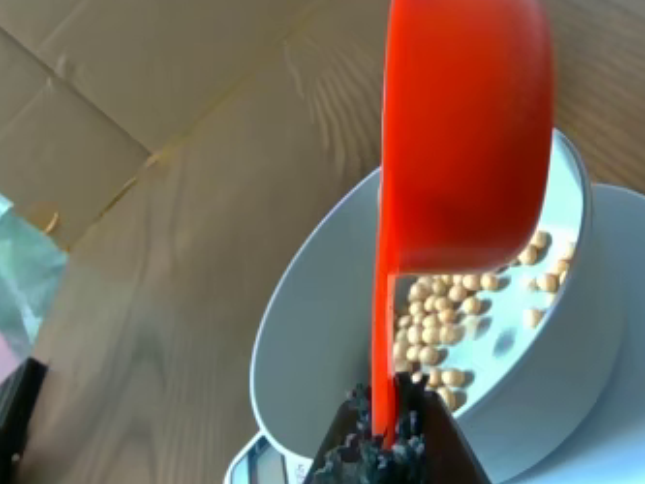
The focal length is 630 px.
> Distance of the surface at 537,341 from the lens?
about 5.1 inches
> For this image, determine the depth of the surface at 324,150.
about 20.7 inches
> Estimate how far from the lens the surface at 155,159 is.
about 38.8 inches
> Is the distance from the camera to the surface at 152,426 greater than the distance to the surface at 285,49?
nope
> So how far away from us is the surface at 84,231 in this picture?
about 40.4 inches
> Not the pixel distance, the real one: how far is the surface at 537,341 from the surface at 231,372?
about 11.5 inches
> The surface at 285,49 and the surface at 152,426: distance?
about 23.4 inches
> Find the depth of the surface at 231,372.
about 15.7 inches
